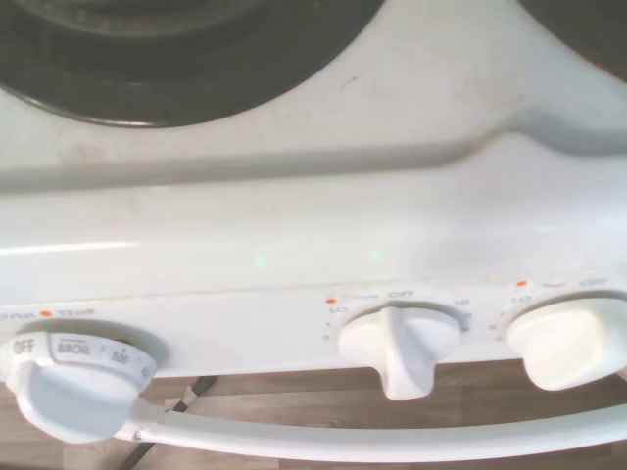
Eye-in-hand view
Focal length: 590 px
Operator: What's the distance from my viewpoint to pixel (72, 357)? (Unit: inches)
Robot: roughly 8.6 in
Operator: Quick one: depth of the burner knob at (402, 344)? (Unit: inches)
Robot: roughly 8.6 in
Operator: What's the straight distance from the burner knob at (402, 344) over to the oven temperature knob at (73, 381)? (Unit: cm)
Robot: roughly 12.4 cm
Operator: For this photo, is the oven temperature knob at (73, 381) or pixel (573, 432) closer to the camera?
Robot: the oven temperature knob at (73, 381)
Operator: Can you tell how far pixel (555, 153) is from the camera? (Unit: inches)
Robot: roughly 7.4 in
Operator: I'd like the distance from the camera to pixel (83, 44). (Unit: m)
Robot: roughly 0.198 m
